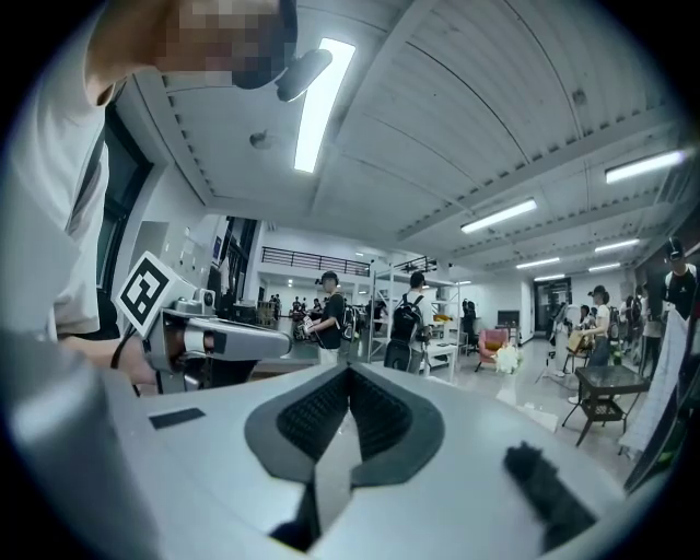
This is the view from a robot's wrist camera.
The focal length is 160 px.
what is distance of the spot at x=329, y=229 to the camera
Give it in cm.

295.9 cm from the camera.

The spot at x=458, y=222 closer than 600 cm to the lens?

Yes

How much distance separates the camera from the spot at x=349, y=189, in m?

The depth is 2.191 m.

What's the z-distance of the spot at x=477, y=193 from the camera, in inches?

It's about 71.0 in away.

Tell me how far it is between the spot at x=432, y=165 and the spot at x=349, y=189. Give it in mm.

That's roughly 1156 mm.

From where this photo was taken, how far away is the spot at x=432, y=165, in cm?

Maybe 161.8 cm.

